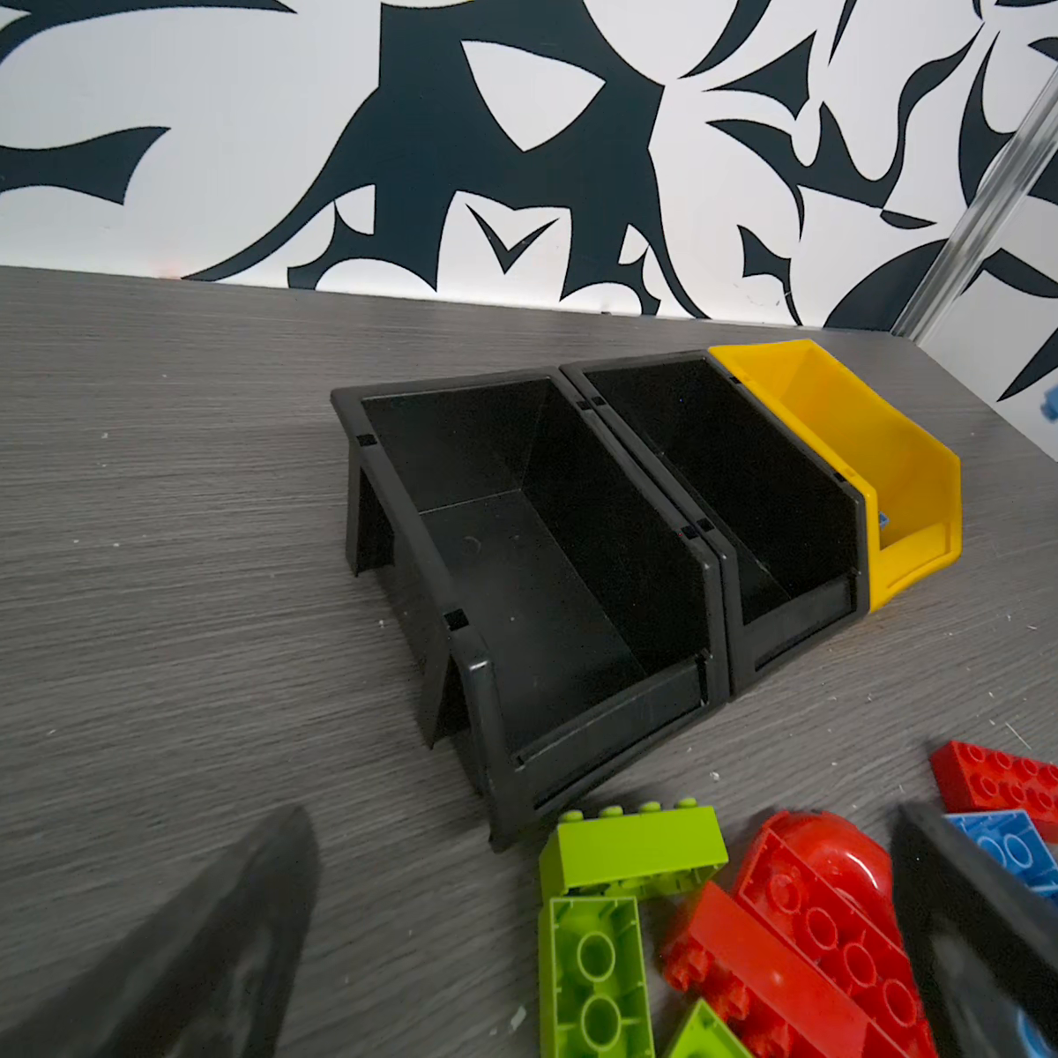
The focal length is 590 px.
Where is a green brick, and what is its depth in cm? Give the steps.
Position in the image: (630, 847)
Opposite edges: (539, 863), (724, 842)
Span in the image = √((724 - 539)² + (863 - 842)²) = 186 px
Actual span ≈ 7.0 cm
Depth = focal length × actual span / span in the image = 590 × 7.0 / 186 = 22.2 cm
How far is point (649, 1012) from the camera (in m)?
0.19
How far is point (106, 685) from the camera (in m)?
0.23
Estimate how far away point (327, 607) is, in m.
0.28
